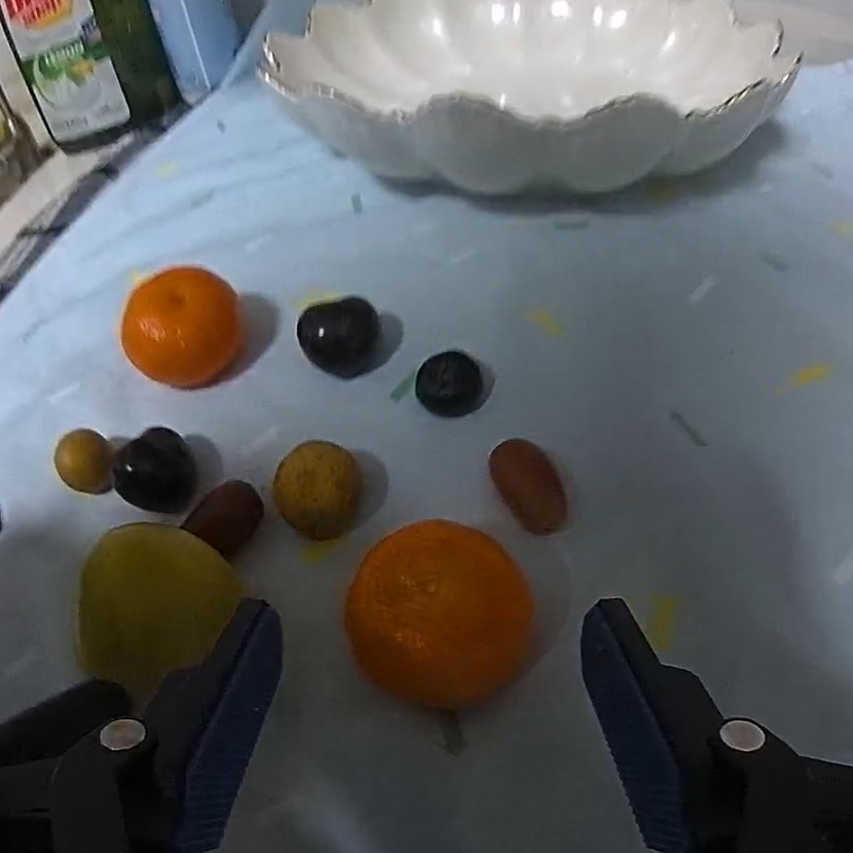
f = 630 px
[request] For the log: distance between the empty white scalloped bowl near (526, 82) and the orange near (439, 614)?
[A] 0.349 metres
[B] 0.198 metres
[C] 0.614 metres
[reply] A
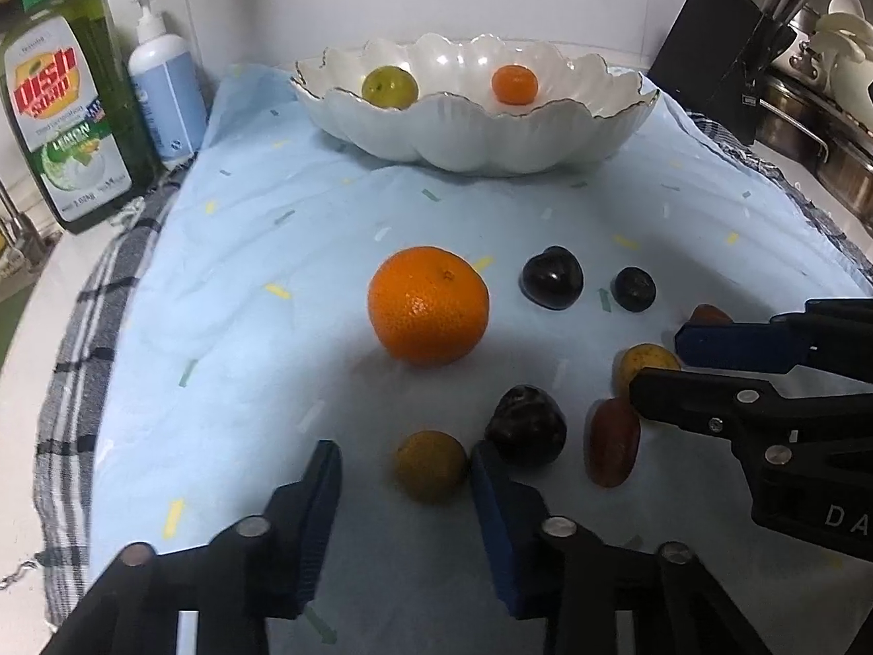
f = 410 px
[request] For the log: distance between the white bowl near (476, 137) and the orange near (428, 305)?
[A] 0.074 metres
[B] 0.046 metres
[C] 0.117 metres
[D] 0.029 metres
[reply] C
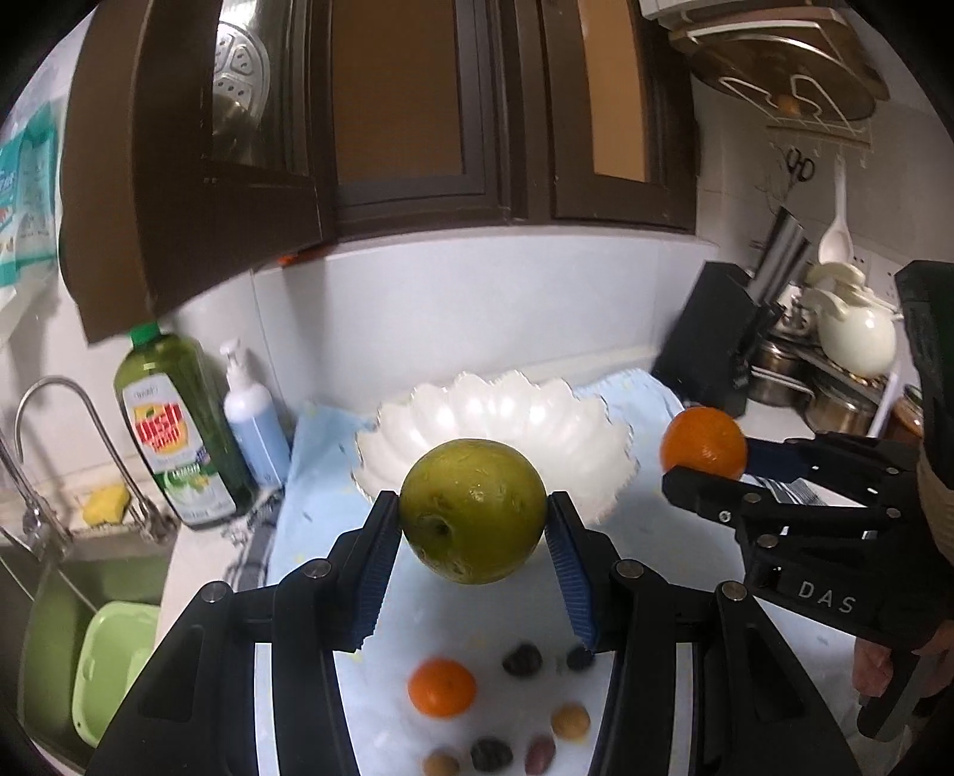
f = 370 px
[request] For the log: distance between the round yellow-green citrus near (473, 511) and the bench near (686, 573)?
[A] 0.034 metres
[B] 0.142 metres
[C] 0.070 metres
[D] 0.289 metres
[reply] D
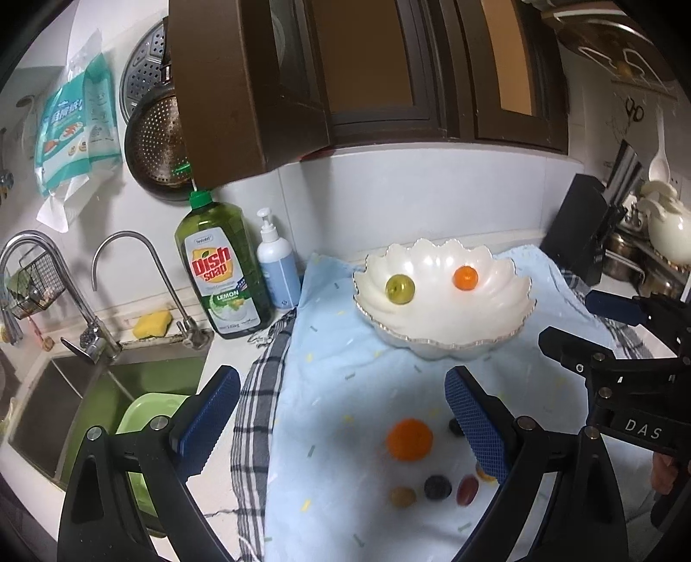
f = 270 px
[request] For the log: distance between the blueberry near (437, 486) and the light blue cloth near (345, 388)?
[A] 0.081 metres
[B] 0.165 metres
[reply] B
